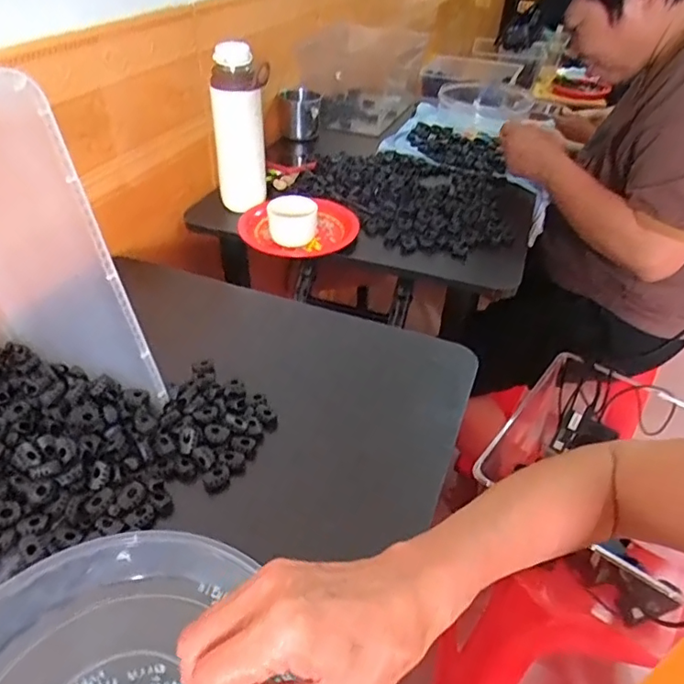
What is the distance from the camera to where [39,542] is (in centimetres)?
40.0

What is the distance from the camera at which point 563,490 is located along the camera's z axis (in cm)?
36.5

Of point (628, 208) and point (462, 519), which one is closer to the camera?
point (462, 519)

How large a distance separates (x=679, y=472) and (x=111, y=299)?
40.9cm

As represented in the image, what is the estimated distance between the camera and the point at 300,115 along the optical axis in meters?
1.063

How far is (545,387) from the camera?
2.849 ft

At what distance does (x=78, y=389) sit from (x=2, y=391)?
0.063 meters

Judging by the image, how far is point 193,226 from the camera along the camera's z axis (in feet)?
2.701

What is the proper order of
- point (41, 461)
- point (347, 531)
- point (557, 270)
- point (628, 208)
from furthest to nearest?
point (557, 270) > point (628, 208) > point (347, 531) > point (41, 461)

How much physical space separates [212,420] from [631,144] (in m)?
0.779

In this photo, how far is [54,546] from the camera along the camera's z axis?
40.1 centimetres

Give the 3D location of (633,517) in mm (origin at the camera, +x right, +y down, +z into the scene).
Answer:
(188, 113, 353)

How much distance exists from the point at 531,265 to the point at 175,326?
658 millimetres

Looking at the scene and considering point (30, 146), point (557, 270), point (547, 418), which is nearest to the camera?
point (30, 146)

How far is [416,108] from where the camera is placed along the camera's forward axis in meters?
1.286

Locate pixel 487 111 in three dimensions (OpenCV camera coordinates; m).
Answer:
(0.339, -0.538, 1.279)

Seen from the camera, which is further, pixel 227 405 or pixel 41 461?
pixel 227 405

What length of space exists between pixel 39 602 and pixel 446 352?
1.416ft

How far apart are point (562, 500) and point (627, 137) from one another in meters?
0.721

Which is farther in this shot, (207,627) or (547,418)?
(547,418)

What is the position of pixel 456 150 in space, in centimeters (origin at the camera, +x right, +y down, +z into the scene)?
(22.4, -37.5, 107.7)

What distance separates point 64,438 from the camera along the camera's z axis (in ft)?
1.451

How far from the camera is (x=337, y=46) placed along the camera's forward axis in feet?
4.020
